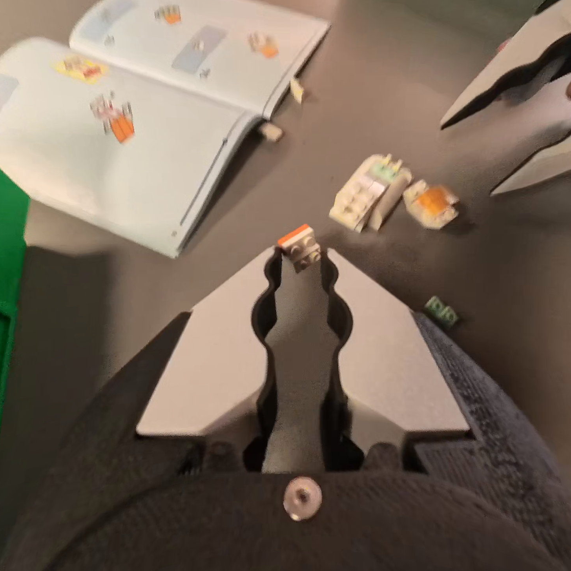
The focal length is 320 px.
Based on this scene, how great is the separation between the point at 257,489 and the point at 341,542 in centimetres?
1.5

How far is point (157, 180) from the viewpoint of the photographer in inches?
7.71

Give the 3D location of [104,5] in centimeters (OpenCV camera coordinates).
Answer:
(-14.6, -22.8, 26.5)

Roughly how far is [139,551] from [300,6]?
37.7 cm

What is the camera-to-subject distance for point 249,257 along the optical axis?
0.186 metres

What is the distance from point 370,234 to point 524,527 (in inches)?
6.28

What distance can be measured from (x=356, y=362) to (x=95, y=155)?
0.208 meters

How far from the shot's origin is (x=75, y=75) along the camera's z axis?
0.713 feet

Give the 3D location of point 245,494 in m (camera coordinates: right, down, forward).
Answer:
(-0.006, 0.033, 0.051)

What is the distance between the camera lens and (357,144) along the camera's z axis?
219 millimetres

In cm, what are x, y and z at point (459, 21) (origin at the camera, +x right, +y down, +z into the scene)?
(16.0, -24.2, 27.7)

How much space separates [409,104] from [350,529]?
27.1 centimetres

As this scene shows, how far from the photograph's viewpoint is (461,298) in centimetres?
17.3

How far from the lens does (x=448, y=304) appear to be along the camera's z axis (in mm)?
172

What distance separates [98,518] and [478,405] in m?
0.074

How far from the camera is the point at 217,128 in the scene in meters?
0.202

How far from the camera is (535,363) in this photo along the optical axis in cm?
15.9

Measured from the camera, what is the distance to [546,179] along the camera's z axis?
160 millimetres
